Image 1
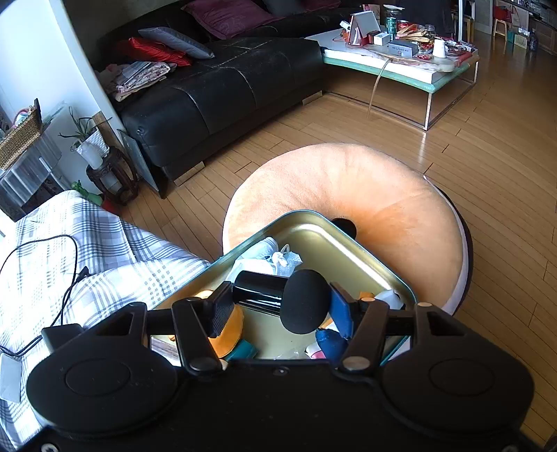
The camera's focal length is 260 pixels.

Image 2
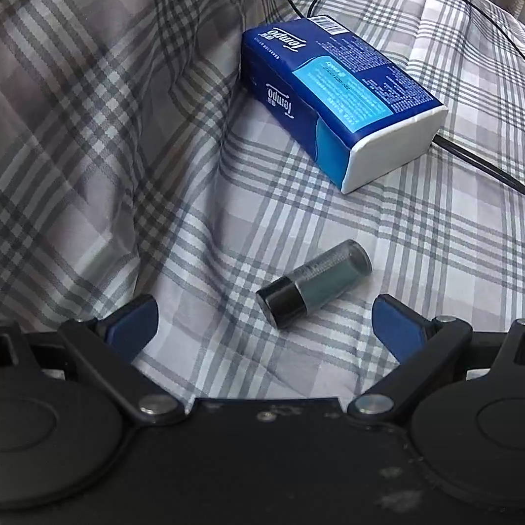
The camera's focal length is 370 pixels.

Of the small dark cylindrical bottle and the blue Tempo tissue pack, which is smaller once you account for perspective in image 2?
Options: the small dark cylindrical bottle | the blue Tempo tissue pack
the small dark cylindrical bottle
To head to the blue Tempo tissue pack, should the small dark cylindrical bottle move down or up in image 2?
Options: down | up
up
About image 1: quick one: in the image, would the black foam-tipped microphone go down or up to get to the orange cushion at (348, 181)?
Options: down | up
up
